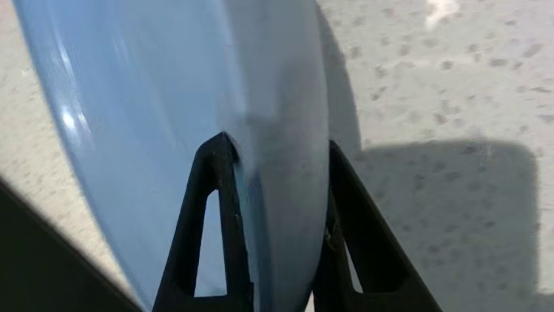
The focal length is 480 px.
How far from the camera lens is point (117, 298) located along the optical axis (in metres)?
0.214

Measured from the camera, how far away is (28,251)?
0.246 meters

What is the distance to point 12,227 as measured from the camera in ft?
0.836

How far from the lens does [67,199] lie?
244 mm

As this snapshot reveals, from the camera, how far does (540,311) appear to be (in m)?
0.138

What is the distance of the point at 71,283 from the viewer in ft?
0.753

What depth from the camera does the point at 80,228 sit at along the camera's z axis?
0.780 feet

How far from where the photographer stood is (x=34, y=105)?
0.260 meters

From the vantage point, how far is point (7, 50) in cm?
27.3
